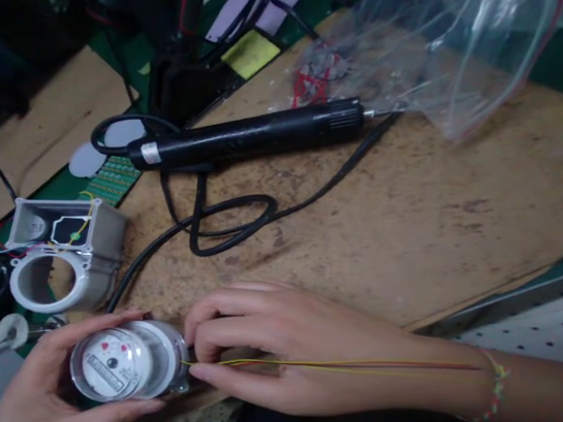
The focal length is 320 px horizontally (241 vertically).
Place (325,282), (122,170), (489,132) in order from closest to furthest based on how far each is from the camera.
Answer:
1. (325,282)
2. (489,132)
3. (122,170)

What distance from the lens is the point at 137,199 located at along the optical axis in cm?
34.4

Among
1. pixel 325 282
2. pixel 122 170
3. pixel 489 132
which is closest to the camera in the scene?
pixel 325 282

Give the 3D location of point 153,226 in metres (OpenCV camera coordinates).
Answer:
(-0.131, 0.018, 0.319)

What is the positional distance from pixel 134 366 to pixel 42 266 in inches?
8.36

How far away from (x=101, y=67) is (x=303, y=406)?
585mm

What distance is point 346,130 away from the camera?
27.9 cm

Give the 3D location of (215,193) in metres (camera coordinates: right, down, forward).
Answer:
(-0.062, -0.022, 0.313)

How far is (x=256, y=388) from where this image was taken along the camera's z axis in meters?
0.155

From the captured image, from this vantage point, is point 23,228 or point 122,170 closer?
point 23,228

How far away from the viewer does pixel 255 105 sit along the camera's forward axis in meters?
0.345

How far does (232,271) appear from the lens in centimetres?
26.8

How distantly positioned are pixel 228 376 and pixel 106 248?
0.683ft

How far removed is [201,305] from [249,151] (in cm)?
17.7

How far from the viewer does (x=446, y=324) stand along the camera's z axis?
0.357m

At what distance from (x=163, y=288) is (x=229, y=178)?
0.151m

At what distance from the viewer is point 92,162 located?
41.5cm

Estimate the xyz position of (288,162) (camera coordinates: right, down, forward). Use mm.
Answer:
(3, -52, 306)

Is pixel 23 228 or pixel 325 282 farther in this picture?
pixel 23 228

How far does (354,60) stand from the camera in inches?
12.82

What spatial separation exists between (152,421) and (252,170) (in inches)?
12.12

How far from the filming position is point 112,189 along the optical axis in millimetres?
364

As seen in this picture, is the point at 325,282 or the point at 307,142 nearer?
the point at 325,282
